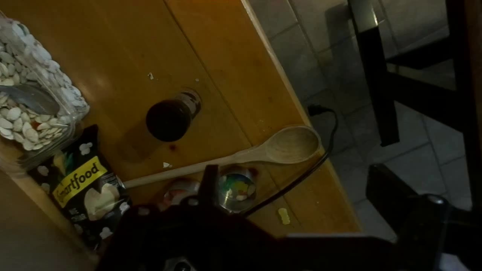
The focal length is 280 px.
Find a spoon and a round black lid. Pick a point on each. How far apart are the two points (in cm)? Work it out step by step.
Spoon: pixel (29, 95), depth: about 34.2 cm
Round black lid: pixel (168, 117), depth: about 27.9 cm
Offset across the image: about 19.1 cm
Depth offset = 34.2 - 27.9 = 6.3 cm
Total distance = sqrt(offset across the image^2 + depth offset^2) = sqrt(19.1^2 + 6.3^2) = 20.1 cm
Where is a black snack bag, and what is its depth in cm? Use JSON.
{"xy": [79, 181], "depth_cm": 38.2}
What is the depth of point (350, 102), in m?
1.251
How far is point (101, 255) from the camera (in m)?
0.438
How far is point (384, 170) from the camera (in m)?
0.143
